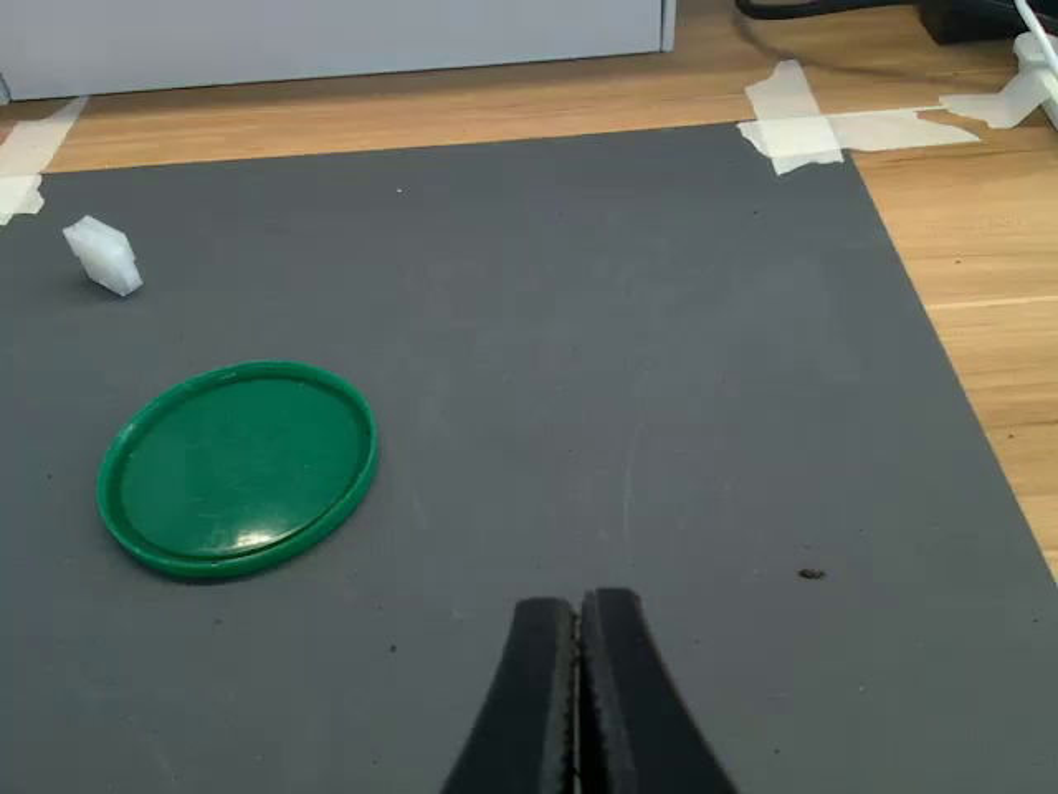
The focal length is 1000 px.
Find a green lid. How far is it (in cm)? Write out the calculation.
Position in the image: (252, 459)
Edges: (112, 532), (365, 405)
Apparent size = √((365 - 112)² + (532 - 405)²) = 283 px
Actual size ≈ 8.7 cm
Distance from the camera = focal length × actual size / apparent size = 1000 × 8.7 / 283 = 30.7 cm
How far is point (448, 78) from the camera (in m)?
0.522
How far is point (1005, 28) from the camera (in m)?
0.507
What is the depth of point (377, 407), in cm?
35.0
